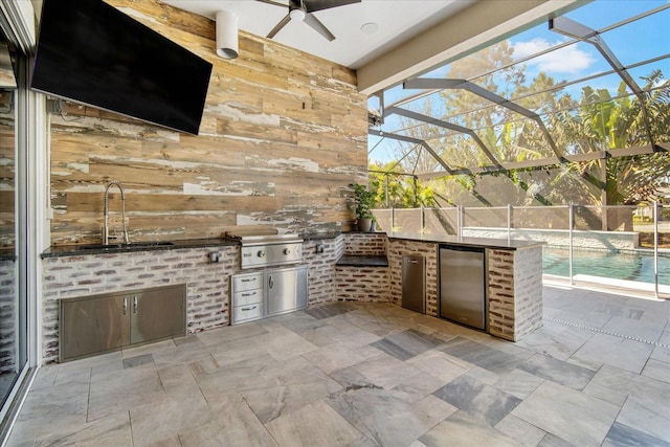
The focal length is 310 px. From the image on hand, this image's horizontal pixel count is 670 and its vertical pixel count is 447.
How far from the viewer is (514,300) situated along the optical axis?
3025 mm

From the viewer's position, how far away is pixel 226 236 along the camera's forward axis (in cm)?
396

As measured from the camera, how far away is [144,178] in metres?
3.44

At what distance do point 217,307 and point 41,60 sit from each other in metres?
2.55

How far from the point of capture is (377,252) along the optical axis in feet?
16.0

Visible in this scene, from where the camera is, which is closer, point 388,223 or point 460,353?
point 460,353

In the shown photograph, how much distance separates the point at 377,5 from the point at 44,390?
15.5ft

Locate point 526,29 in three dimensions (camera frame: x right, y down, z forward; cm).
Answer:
(220, -223, 362)

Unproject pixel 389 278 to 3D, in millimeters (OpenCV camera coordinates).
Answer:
(758, 765, 4340)

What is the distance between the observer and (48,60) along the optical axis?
235cm

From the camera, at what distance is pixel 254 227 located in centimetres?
421

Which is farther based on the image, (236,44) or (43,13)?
(236,44)

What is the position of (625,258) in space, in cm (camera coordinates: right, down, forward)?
(497, 59, 538)

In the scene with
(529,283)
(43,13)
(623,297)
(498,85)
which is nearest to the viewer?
(43,13)

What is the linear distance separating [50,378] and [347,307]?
2929mm

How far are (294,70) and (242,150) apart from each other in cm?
149

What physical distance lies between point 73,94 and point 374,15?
3236mm

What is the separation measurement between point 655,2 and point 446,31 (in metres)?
2.34

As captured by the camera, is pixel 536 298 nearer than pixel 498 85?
Yes

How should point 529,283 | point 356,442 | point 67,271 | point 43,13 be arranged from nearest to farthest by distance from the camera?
point 356,442, point 43,13, point 67,271, point 529,283

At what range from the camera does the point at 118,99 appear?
2885mm

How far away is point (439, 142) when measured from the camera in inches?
373

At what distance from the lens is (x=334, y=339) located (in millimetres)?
3105
